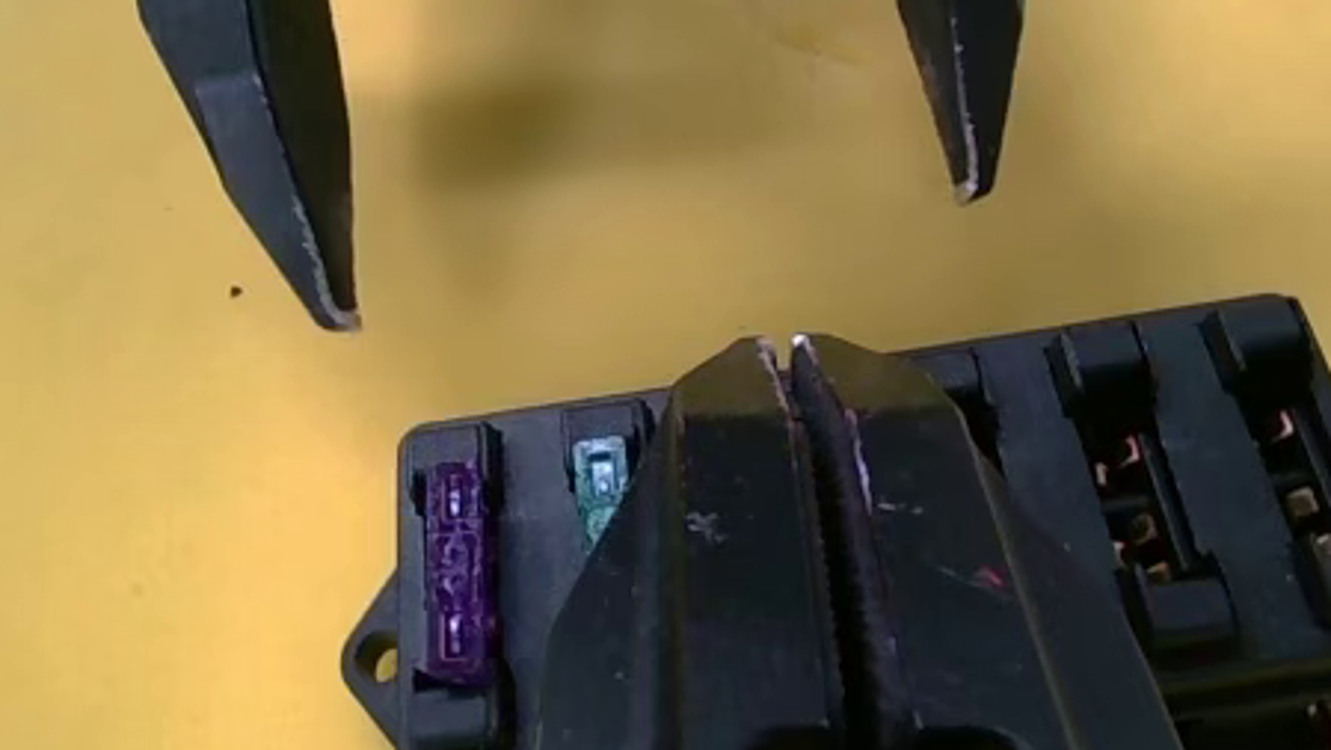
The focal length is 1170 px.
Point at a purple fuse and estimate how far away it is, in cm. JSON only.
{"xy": [460, 546], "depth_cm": 10.8}
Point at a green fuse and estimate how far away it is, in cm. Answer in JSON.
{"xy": [600, 458], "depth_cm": 11.3}
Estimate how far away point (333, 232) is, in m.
0.13
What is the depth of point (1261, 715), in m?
0.11
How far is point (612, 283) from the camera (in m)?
0.15
